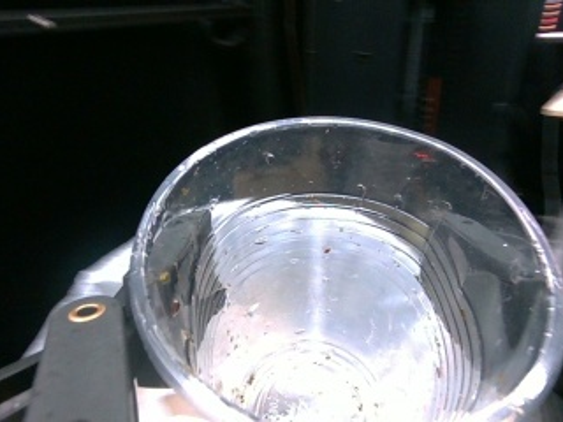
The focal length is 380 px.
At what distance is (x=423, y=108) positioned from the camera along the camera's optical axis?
1.99m

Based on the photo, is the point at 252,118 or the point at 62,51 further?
the point at 252,118

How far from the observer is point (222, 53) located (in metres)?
1.36

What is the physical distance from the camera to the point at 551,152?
1.72 meters

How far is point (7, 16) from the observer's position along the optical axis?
33.02 inches

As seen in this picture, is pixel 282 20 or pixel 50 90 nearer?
pixel 50 90

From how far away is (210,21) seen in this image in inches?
50.01

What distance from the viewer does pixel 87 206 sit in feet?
3.74

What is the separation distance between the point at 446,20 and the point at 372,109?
0.57 meters

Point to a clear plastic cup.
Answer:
(347, 271)

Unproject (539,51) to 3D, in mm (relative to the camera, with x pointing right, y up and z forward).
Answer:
(986, 609, 1444)

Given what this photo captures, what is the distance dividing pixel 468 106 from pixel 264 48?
94.0 centimetres

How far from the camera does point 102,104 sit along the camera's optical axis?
108.5cm

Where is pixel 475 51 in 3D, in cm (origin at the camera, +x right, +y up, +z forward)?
(81.3, 66.6, 158.3)

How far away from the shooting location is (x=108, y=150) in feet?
3.74

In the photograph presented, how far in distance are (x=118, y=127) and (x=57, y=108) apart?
180 mm

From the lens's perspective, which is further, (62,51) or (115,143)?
(115,143)

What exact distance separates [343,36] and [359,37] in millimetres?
64
